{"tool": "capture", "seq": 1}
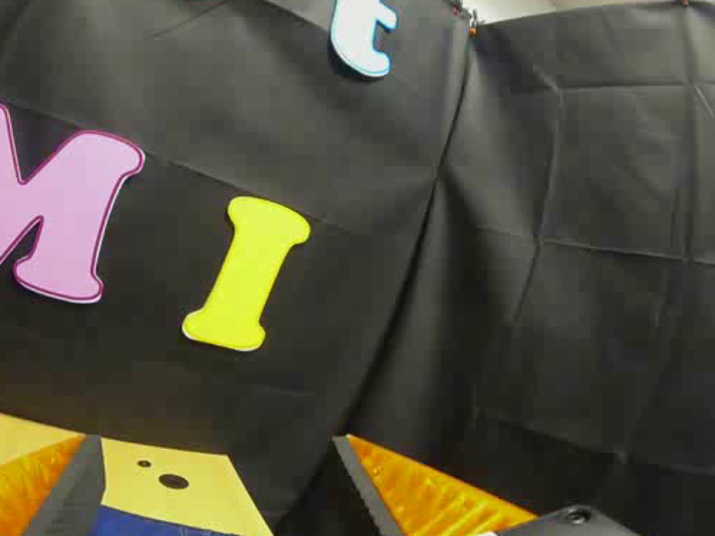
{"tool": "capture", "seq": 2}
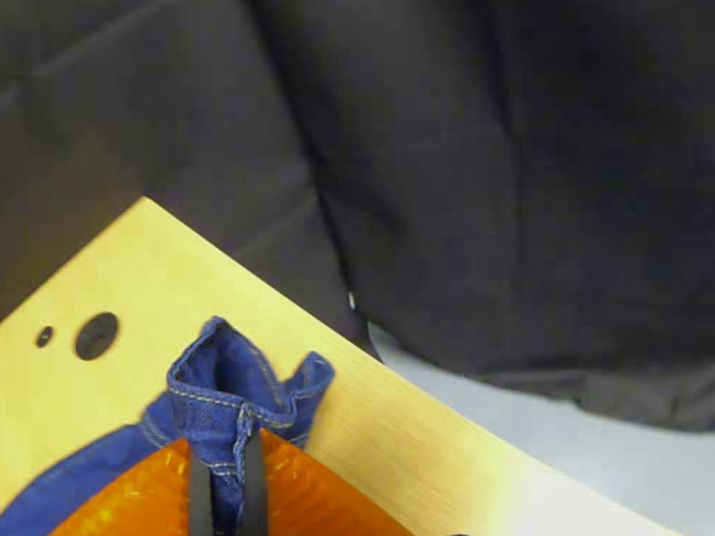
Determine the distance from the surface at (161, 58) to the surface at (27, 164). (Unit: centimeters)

19.5 cm.

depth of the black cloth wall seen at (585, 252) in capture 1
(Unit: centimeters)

79.0 cm.

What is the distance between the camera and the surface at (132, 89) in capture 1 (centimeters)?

60.4 cm.

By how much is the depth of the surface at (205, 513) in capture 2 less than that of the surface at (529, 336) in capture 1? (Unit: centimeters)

73.9 cm.

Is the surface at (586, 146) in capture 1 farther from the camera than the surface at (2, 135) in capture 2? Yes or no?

Yes.

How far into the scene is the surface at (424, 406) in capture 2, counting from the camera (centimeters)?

27.1 cm.

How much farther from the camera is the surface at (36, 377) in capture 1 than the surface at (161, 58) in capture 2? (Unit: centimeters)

20.6 cm.

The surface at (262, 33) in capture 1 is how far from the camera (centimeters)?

71.3 cm.

